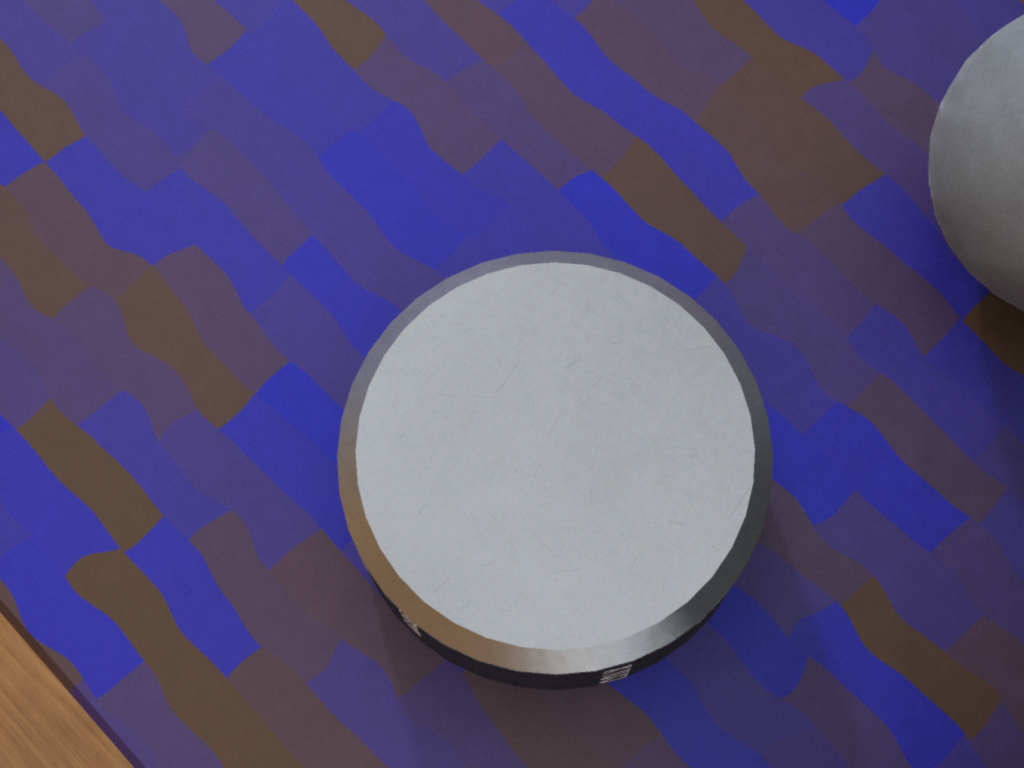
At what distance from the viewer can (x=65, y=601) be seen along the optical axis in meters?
0.356

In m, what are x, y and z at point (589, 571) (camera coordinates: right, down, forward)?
(0.015, 0.035, 0.321)

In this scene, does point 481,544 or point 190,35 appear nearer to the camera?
point 481,544

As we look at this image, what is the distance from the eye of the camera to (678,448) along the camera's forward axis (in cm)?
32.8

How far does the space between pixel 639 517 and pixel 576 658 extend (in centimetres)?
2.9

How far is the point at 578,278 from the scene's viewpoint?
33.8 cm

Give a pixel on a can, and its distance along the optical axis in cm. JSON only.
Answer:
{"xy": [554, 468], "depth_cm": 32.7}

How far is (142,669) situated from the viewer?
35.2 centimetres

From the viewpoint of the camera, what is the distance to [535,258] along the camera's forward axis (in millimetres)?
341

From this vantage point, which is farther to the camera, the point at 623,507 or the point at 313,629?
the point at 313,629

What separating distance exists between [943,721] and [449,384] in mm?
122

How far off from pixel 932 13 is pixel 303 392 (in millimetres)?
169

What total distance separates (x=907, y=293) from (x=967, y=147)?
49mm

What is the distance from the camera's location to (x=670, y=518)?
0.324 meters

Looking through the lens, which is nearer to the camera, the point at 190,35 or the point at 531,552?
the point at 531,552

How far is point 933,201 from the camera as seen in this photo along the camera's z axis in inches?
13.82

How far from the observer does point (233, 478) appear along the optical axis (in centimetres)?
36.3

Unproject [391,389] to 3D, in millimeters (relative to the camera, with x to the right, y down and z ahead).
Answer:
(-23, 1, 332)
